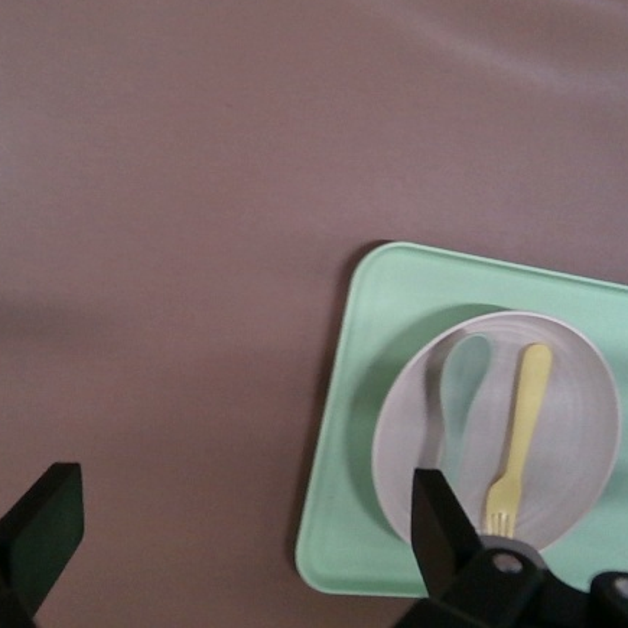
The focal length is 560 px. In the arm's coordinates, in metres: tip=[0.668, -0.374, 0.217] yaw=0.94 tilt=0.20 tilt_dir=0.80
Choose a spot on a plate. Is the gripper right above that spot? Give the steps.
Plate: at (569, 439)
Going straight down, the gripper lands at: (204, 344)
Error right in the image ≈ 0.278 m
Error up in the image ≈ -0.091 m
Image right, in the arm's axes = (cos(yaw), sin(yaw)) = (cos(0.94), sin(0.94)) = (0.590, 0.808)
Image up, in the arm's axes = (-sin(yaw), cos(yaw)) = (-0.808, 0.590)
Move = error right × image right + error up × image up = 0.278 × (0.590, 0.808) + (-0.091) × (-0.808, 0.590) = (0.238, 0.171) m
Target = tip + move = (0.668, -0.374) + (0.238, 0.171) = (0.906, -0.203) m
Distance to move = √(0.238² + 0.171²) = 0.293 m
Lined up (within 0.02 m)? 0.293 ≥ 0.02, so no
